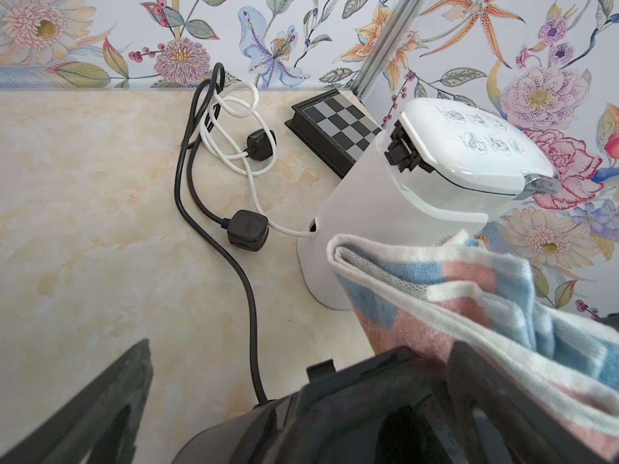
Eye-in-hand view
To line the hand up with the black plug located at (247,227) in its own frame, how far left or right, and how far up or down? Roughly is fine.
Left 6 cm / down 11 cm
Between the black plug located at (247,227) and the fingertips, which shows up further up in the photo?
The black plug located at (247,227)
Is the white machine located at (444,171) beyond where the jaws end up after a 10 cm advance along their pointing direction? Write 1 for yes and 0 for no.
1
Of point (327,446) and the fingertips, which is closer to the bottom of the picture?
Point (327,446)
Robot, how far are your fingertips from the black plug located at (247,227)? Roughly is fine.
26 cm
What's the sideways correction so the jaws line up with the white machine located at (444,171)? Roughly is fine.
Right 11 cm
